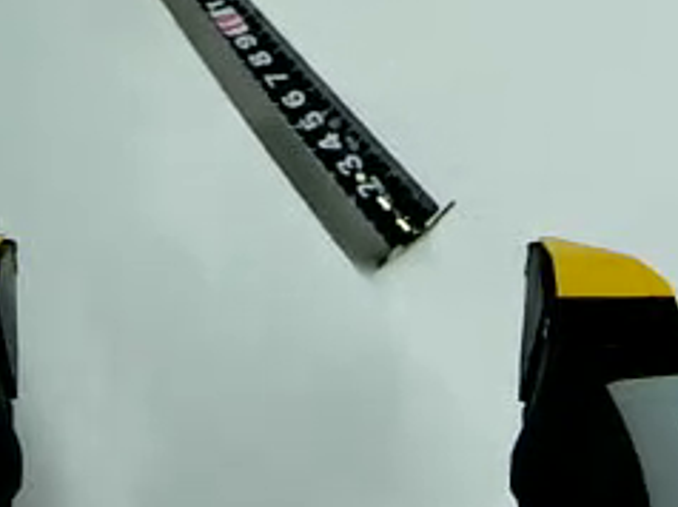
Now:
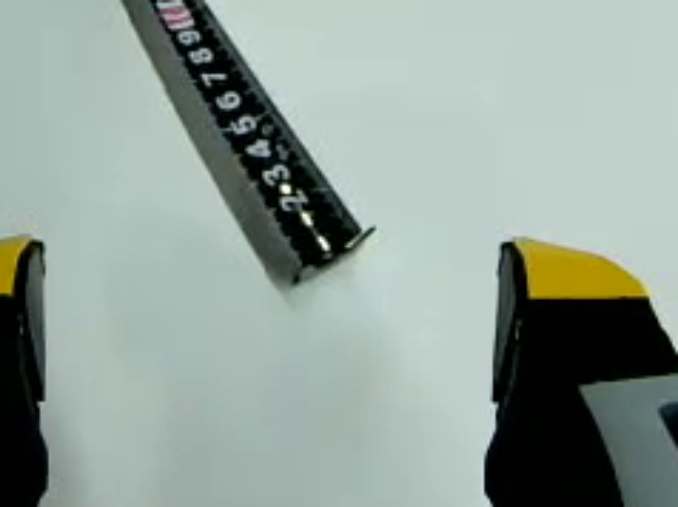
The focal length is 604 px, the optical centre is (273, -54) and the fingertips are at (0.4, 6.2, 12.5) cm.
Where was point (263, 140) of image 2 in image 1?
[332, 134]
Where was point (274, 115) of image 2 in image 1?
[341, 109]
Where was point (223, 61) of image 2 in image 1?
[283, 62]
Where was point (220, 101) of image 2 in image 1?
[286, 99]
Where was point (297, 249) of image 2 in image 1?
[381, 231]
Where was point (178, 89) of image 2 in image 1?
[240, 91]
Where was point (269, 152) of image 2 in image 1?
[339, 144]
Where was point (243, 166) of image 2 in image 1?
[318, 159]
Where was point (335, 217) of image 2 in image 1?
[412, 198]
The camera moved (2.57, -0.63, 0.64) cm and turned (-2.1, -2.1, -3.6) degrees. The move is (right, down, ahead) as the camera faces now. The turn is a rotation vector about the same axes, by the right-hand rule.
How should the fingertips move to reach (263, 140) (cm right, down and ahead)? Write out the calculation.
Same point in image 1: (332, 134)
Lens distortion: small
Corrected for the turn = (332, 134) rotated by (2.1, 2.1, 3.6) degrees = (342, 115)
Disparity in x = 342 - 263 = 79 px
Pixels from centre = 342 - 273 = 69 px
Depth = (focal length * move right - pixels from centre * move ahead) / disparity = (604 * 2.57 - 69 * 0.64) / 79 = (1552.28 - 44.16) / 79 = 1508.12 / 79 = 19.1 cm
Right of the camera ~ -0.3 cm
Down from the camera ~ 6.4 cm
From the fingertips = (right, down, depth) - fingertips = (-0.3, 6.4, 19.1) - (0.4, 6.2, 12.5) = (-0.7, 0.2, 6.6) cm
Between the fingers? no
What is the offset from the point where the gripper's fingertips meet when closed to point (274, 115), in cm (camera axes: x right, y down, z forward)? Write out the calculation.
Same point in image 1: (341, 109)
Lens distortion: small
Corrected for the turn = (341, 109) rotated by (2.1, 2.1, 3.6) degrees = (353, 91)
Disparity in x = 353 - 274 = 79 px
Pixels from centre = 353 - 273 = 80 px
Depth = (focal length * move right - pixels from centre * move ahead) / disparity = (604 * 2.57 - 80 * 0.64) / 79 = (1552.28 - 51.2) / 79 = 1501.08 / 79 = 19.0 cm
Right of the camera ~ 0.1 cm
Down from the camera ~ 5.5 cm
From the fingertips = (right, down, depth) - fingertips = (0.1, 5.5, 19.0) - (0.4, 6.2, 12.5) = (-0.3, -0.7, 6.5) cm
Between the fingers? no
